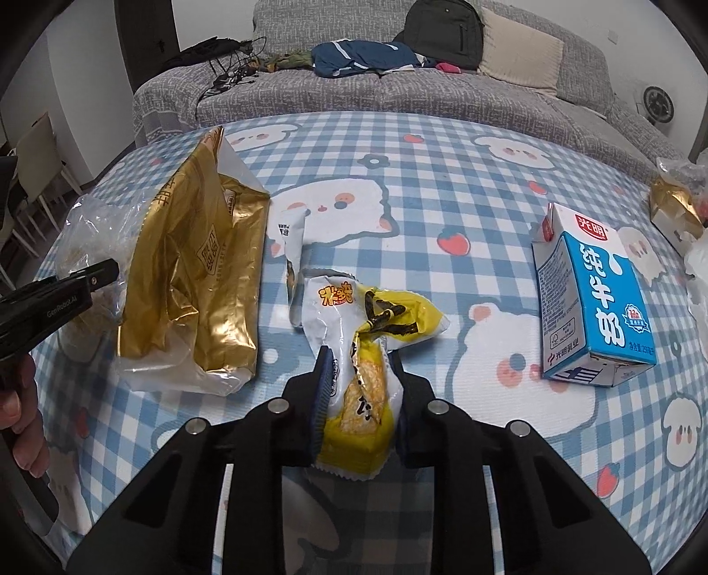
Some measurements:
Input: Is the grey sofa near (398, 89) farther from the camera than the torn white wrapper near (292, 235)? True or false?
Output: True.
Input: Where along the depth axis is pixel (382, 72), counting from the camera in centimetres?
Output: 72.5
Input: So which is further, pixel (437, 407) or pixel (524, 365)?
Output: pixel (524, 365)
Input: Find the distance between pixel (177, 362) and the camera. I need it in centimetres.
Output: 8.2
